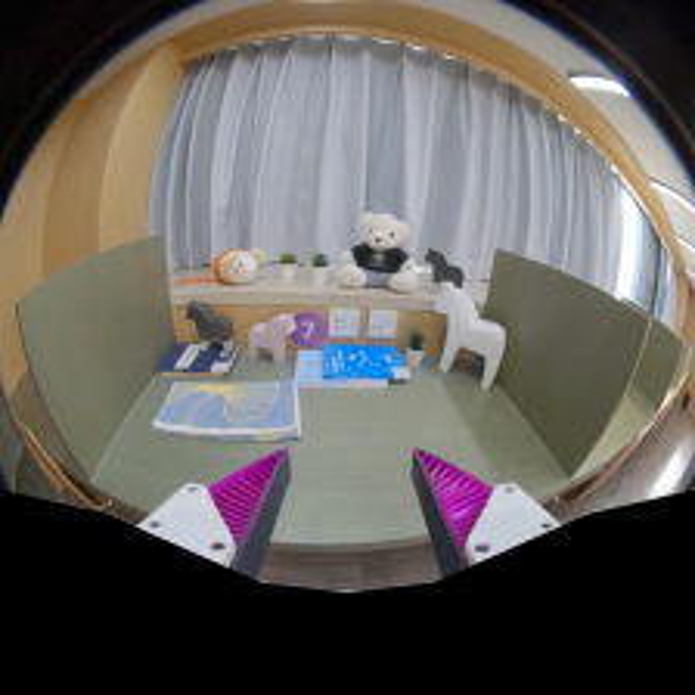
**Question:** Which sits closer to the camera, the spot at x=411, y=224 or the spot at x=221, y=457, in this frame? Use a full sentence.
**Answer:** For the spot at x=411, y=224 versus the spot at x=221, y=457, closer to the camera is the spot at x=221, y=457.

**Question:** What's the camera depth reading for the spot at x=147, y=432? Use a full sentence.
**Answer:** The spot at x=147, y=432 appears at a camera distance of 47 cm.

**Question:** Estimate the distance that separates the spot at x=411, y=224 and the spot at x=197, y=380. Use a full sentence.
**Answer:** The distance from the spot at x=411, y=224 to the spot at x=197, y=380 is 98 cm.

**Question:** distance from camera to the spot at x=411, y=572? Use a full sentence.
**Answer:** The distance from the camera to the spot at x=411, y=572 is 80 cm.

